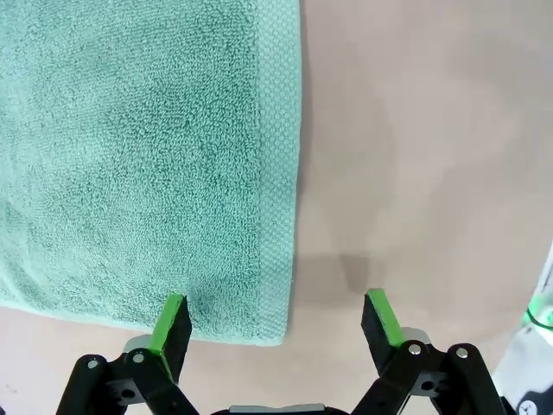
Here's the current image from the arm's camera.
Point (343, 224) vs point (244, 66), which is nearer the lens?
From the camera's viewpoint, the closer of point (343, 224) and point (244, 66) is point (244, 66).

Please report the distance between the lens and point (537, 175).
The camera sees point (537, 175) at a depth of 12.6 cm.

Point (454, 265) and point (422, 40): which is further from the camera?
Between point (454, 265) and point (422, 40), the more distant from the lens is point (454, 265).

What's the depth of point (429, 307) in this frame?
The image puts point (429, 307) at a depth of 15.7 cm.

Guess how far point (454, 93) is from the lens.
The depth at point (454, 93) is 11.5 cm.

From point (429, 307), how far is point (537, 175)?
Between point (429, 307) and point (537, 175), the distance is 9.7 cm.

